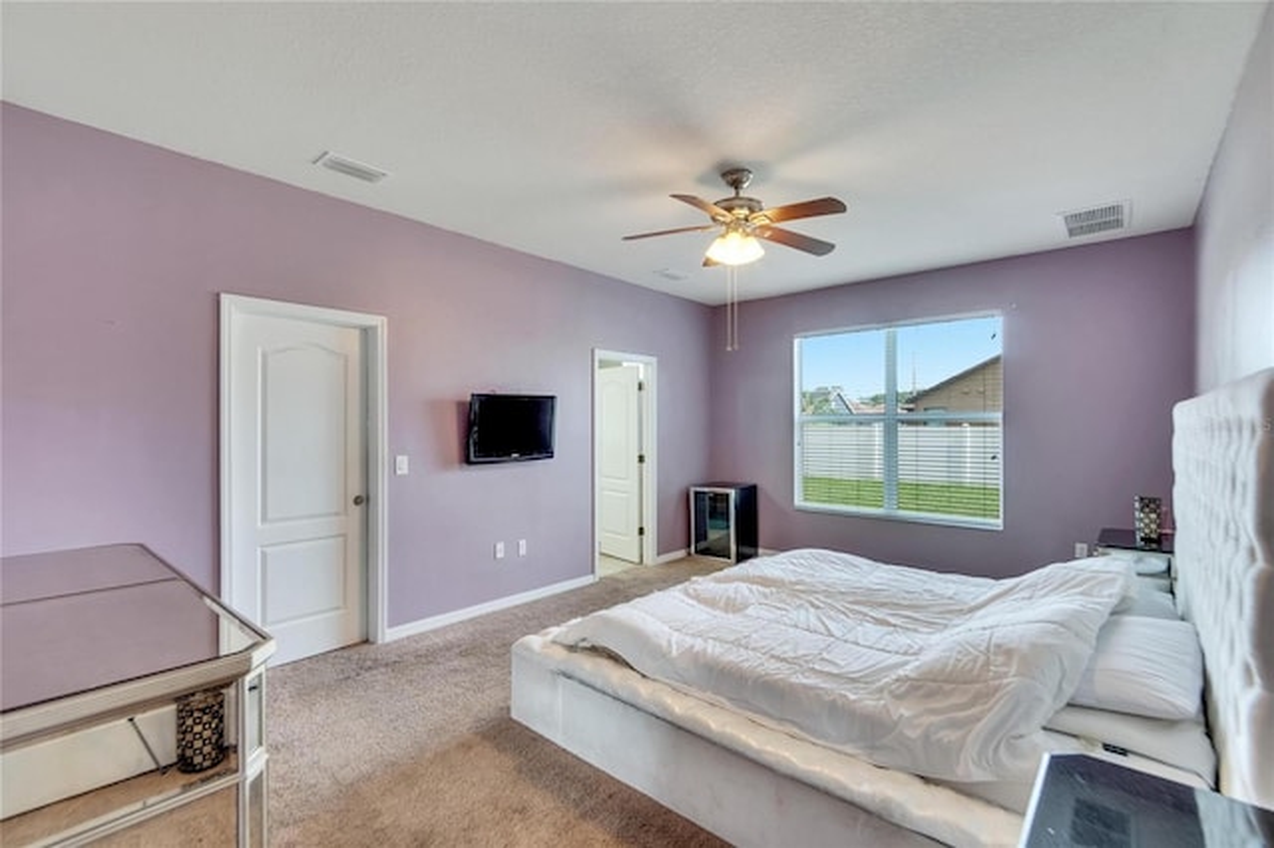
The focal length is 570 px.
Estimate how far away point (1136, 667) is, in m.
1.597
